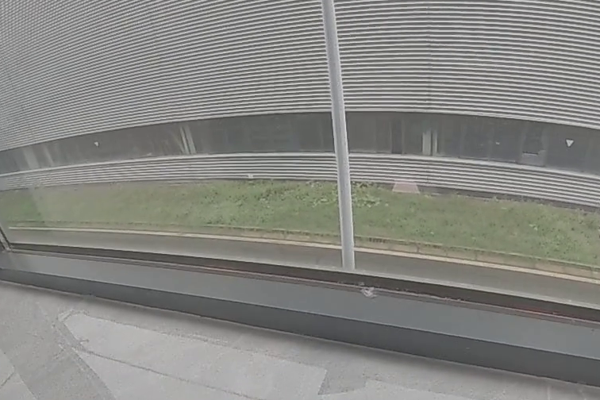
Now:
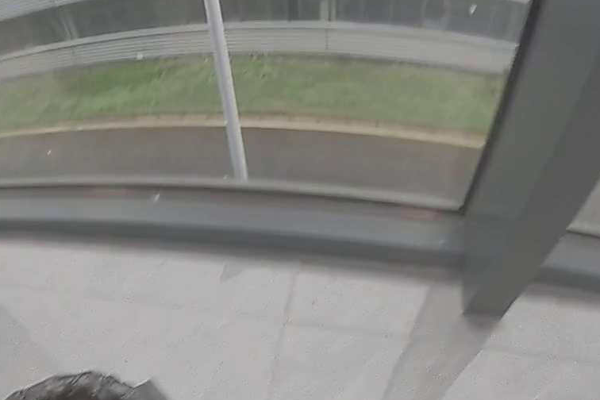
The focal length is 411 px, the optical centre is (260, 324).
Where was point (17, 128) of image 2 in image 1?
[199, 184]
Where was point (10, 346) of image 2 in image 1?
out of view
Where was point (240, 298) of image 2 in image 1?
out of view
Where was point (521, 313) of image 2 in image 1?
out of view
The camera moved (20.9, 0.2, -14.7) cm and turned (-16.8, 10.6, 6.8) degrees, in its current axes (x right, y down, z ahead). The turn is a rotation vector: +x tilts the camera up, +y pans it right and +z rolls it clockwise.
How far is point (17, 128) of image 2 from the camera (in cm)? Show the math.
In image 1: (199, 184)
Lens distortion: too large to triangulate
Estimated depth ≈ 62.6 cm
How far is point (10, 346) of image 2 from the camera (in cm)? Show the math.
In image 1: out of view, so can't triangulate
Estimated depth ≈ 62.0 cm
